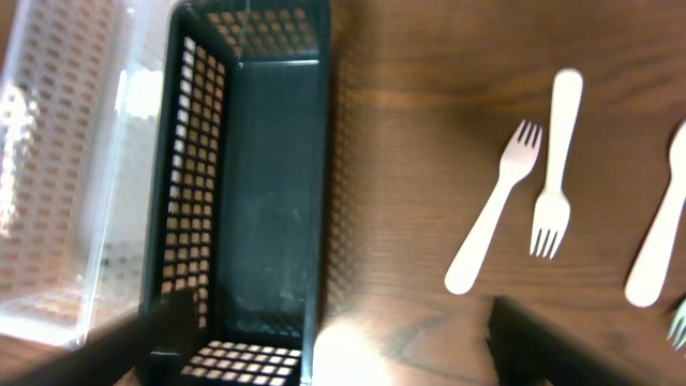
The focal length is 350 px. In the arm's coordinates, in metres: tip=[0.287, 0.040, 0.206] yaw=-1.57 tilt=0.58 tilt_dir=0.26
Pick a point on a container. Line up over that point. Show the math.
Container: pixel (237, 204)
Spot straight below the gripper: (380, 262)
Offset right in the picture ≈ -0.136 m
Offset up in the picture ≈ 0.052 m
Picture right, in the arm's axes = (cos(yaw), sin(yaw)) = (cos(-1.57), sin(-1.57)) = (0.001, -1.000)
Picture up, in the arm's axes = (-sin(yaw), cos(yaw)) = (1.000, 0.001)
Move = offset right × picture right + offset up × picture up = -0.136 × (0.001, -1.000) + 0.052 × (1.000, 0.001) = (0.052, 0.136) m
Target = tip + move = (0.287, 0.040) + (0.052, 0.136) = (0.339, 0.176) m
Distance to move = √(0.052² + 0.136²) = 0.146 m
Lined up before moving (within 0.02 m)? 0.146 ≥ 0.02, so no
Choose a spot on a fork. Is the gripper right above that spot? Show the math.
Fork: pixel (518, 160)
Spot straight below the gripper: (380, 262)
Offset right in the picture ≈ 0.116 m
Offset up in the picture ≈ 0.088 m
Picture right, in the arm's axes = (cos(yaw), sin(yaw)) = (cos(-1.57), sin(-1.57)) = (0.001, -1.000)
Picture up, in the arm's axes = (-sin(yaw), cos(yaw)) = (1.000, 0.001)
Move = offset right × picture right + offset up × picture up = 0.116 × (0.001, -1.000) + 0.088 × (1.000, 0.001) = (0.088, -0.116) m
Target = tip + move = (0.287, 0.040) + (0.088, -0.116) = (0.375, -0.076) m
Distance to move = √(0.088² + (-0.116)²) = 0.146 m
Lined up (within 0.02 m)? 0.146 ≥ 0.02, so no
